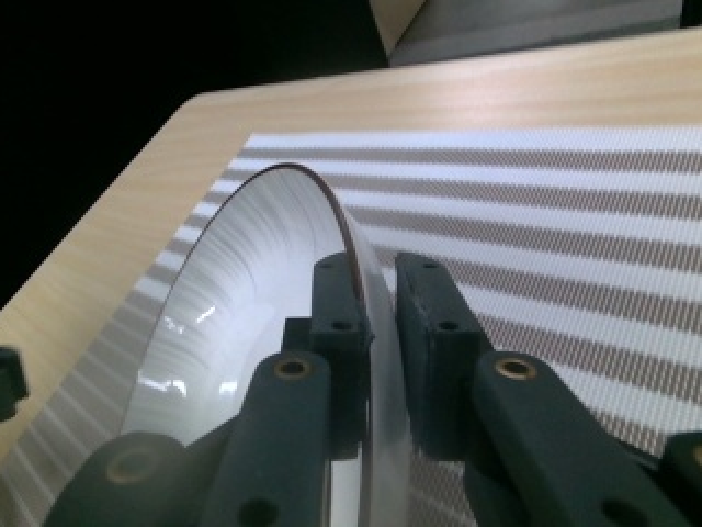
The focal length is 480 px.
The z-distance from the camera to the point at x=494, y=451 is 0.07 m.
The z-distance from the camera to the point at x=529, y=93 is 0.25 m.
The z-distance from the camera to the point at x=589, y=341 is 0.17 m.
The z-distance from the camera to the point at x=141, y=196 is 0.40 m.
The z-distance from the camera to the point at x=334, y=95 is 0.35 m.
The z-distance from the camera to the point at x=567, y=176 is 0.21 m.
